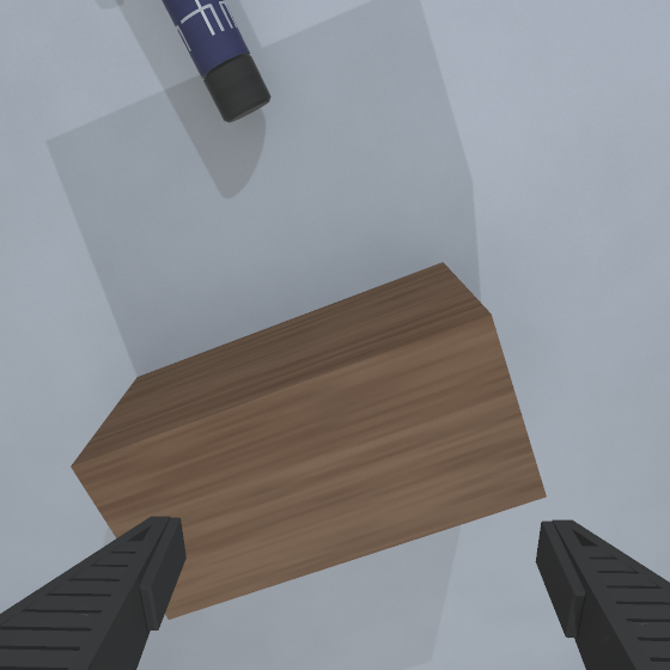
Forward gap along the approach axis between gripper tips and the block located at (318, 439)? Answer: approx. 30 millimeters
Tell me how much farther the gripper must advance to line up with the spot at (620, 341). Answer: approx. 94 millimeters
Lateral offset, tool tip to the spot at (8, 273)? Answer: 116 millimeters to the left
